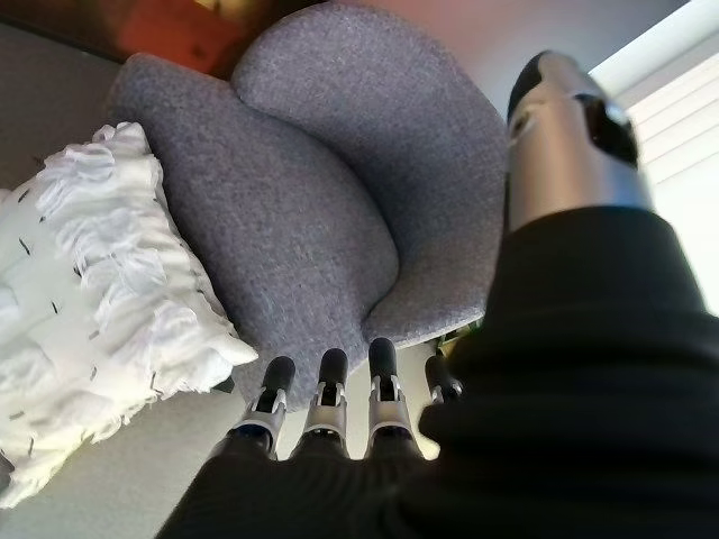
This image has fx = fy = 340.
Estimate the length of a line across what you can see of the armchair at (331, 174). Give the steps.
Actual size ≈ 60.9 cm
Opposite edges: (264, 34), (413, 344)
Size in the image = √((413 − 264)² + (344 − 34)²) = 344 px
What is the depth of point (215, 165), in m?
0.511
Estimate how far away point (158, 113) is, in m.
0.498
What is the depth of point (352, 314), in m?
0.607
